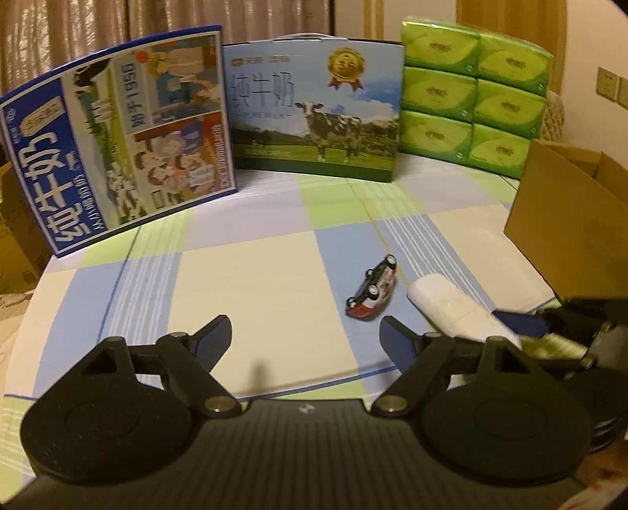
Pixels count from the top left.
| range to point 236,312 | 237mm |
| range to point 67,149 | 228mm |
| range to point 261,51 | 318mm |
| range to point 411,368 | 75mm |
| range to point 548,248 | 234mm |
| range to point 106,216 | 301mm |
